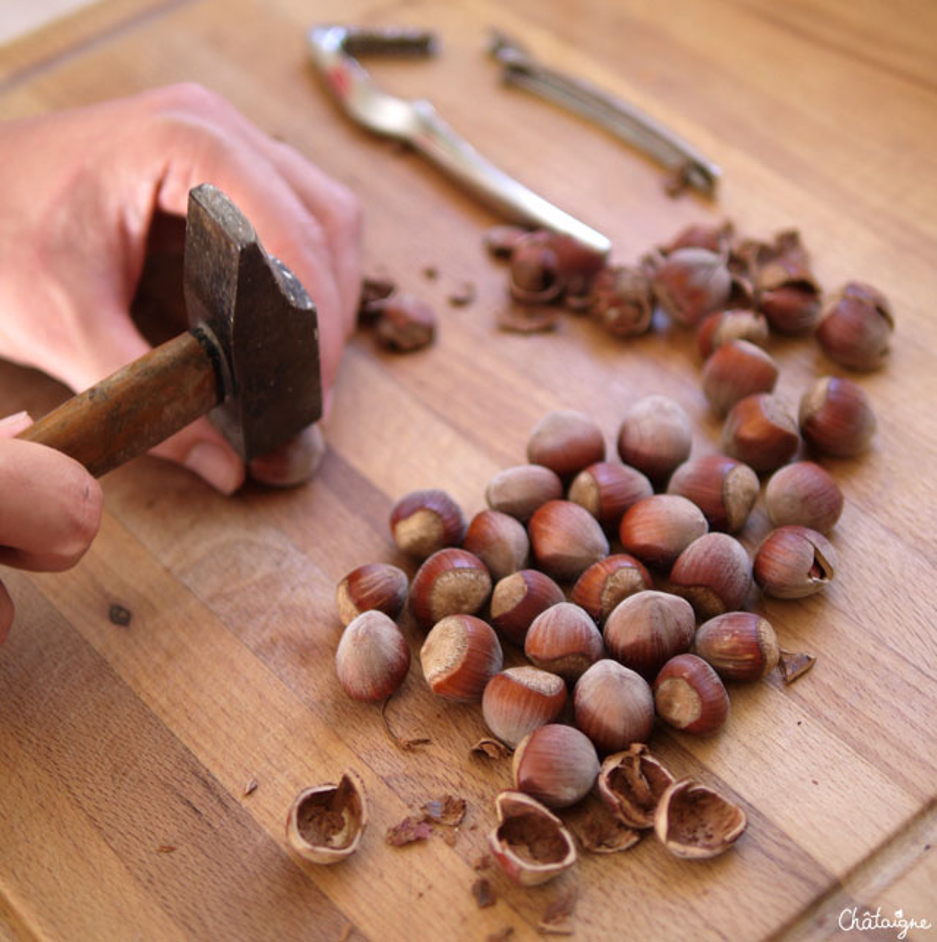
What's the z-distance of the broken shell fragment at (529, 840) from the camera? 37.1cm
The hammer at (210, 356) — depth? 40.7cm
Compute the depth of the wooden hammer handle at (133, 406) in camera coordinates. 39.4cm
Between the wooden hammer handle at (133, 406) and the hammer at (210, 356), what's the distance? 2.5cm
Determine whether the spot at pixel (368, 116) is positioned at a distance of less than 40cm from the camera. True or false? false
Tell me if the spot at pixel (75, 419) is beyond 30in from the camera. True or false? false
